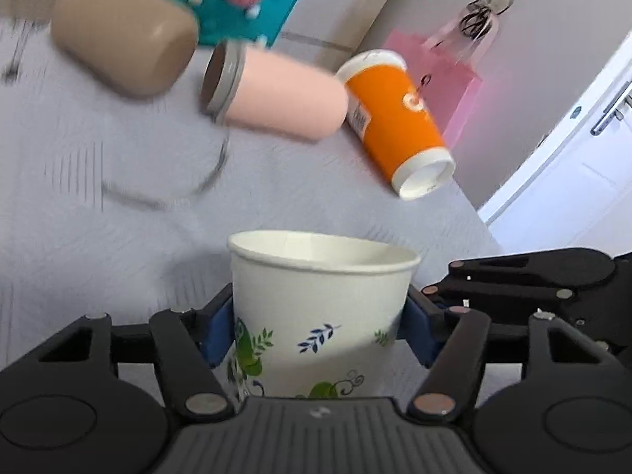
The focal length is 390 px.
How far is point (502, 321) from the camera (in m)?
0.15
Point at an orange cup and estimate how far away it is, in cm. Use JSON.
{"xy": [389, 117], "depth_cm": 34.1}
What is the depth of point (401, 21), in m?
1.07
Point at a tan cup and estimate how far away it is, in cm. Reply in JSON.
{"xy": [134, 35], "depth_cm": 22.1}
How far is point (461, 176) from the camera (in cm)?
90.7
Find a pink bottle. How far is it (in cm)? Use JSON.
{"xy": [253, 86], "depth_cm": 26.9}
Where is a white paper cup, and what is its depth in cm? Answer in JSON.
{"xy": [319, 303], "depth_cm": 10.6}
